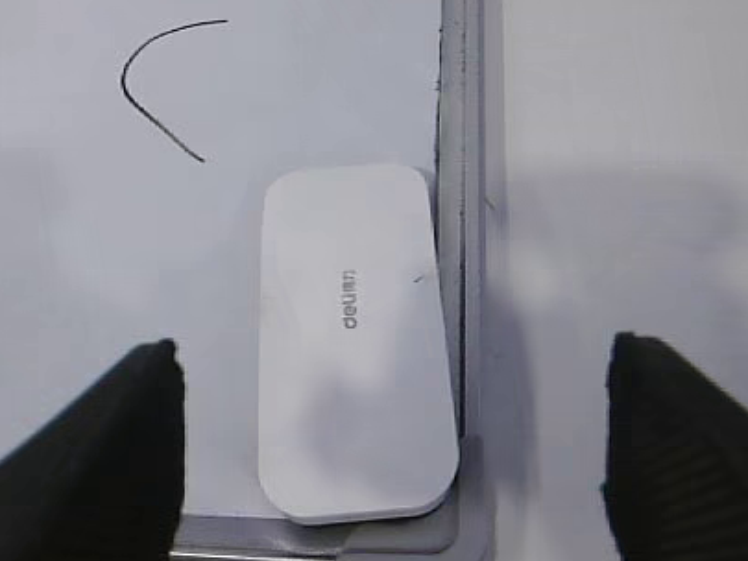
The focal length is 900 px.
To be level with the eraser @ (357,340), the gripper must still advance 15.6cm.
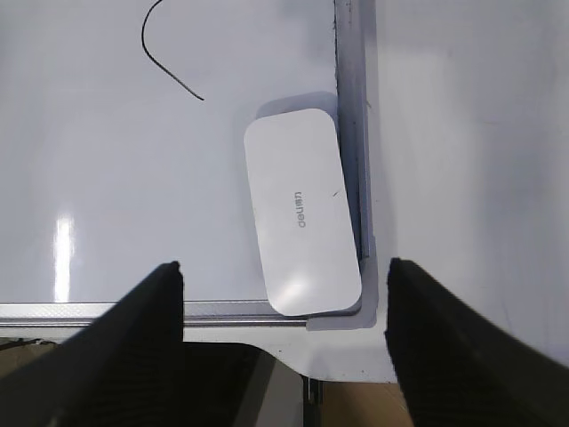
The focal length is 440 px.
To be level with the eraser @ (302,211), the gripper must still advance 15.4cm.
